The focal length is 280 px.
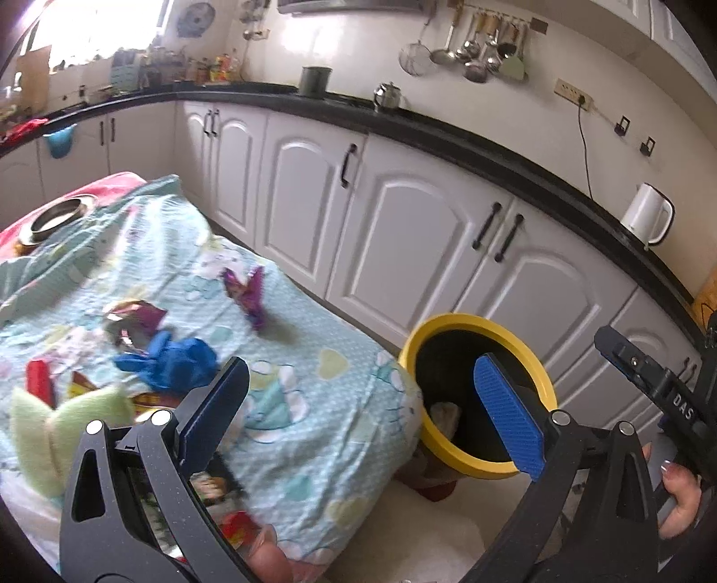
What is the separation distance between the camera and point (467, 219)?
23.69 inches

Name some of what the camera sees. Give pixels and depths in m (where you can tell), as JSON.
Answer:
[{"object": "pale green cloth", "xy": [58, 431]}, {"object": "black counter", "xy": [448, 135]}, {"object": "white kettle", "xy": [648, 215]}, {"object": "purple wrapper", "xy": [249, 292], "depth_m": 0.258}, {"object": "yellow-rimmed bin", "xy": [471, 328], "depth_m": 0.434}, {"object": "cloth-covered table", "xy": [291, 404], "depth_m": 0.209}]

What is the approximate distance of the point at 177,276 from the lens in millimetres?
274

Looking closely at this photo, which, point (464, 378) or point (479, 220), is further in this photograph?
point (479, 220)

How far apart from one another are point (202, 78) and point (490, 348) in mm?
2138

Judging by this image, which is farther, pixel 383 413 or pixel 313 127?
pixel 313 127

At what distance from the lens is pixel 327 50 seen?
3.434 feet

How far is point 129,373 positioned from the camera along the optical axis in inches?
6.76

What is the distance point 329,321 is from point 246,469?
176 millimetres

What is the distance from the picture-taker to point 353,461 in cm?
18.0

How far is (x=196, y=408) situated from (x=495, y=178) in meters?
0.62

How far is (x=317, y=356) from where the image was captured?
0.839ft

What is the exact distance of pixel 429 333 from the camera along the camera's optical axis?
396 mm

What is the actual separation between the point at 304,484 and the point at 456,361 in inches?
14.79

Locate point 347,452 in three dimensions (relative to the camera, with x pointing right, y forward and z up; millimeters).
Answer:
(-8, 185, -128)

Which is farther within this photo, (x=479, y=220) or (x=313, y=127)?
(x=313, y=127)

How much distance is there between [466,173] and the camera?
55.5 centimetres

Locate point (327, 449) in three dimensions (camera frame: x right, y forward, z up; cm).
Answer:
(-2.3, 18.4, -12.5)
